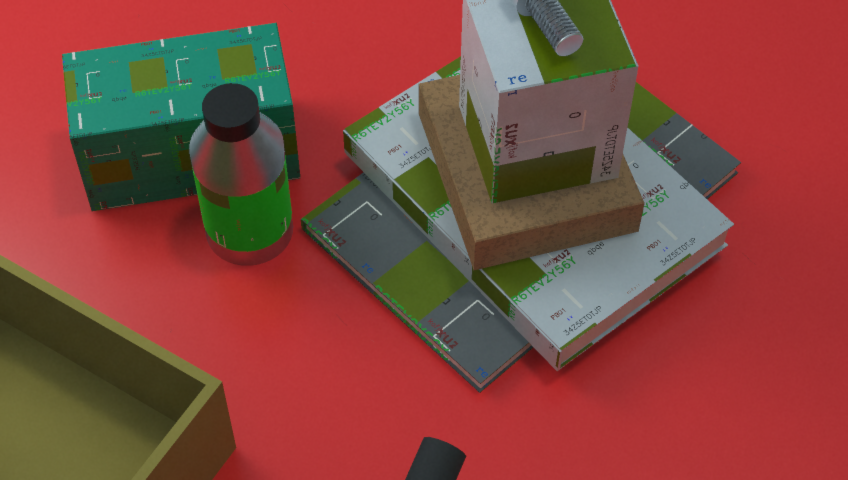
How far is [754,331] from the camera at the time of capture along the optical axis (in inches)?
35.34

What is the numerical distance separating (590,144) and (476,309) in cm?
11.8

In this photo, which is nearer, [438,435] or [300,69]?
[438,435]

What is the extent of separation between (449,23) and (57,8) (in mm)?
257

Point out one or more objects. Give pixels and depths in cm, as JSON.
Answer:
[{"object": "bolt", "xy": [552, 24], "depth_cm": 78.9}]

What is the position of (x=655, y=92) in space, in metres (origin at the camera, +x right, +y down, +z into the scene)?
(0.146, -0.093, 0.994)

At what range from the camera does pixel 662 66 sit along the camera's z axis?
100.6cm

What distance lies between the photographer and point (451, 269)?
907 mm

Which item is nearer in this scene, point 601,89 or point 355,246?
point 601,89

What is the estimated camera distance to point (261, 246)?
907 mm

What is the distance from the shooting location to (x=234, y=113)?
32.85 inches

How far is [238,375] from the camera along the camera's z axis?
2.889 feet

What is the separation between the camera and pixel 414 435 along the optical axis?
2.823ft

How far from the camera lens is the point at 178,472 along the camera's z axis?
31.39 inches

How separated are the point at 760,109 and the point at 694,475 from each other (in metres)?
0.259

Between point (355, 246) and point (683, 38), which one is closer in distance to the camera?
point (355, 246)

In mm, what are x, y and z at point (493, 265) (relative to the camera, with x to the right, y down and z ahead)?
(39, 14, 880)

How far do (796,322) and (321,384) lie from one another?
0.897 ft
